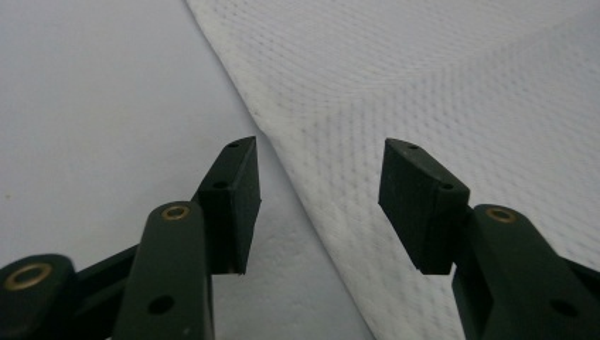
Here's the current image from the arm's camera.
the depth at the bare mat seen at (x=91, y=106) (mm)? About 152 millimetres.
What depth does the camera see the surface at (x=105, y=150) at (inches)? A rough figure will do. About 6 inches.
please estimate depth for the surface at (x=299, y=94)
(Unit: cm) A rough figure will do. About 16 centimetres.
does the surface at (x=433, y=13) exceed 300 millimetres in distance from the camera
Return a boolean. False
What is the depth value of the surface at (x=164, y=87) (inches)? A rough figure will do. About 6 inches.
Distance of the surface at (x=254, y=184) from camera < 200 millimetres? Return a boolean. True
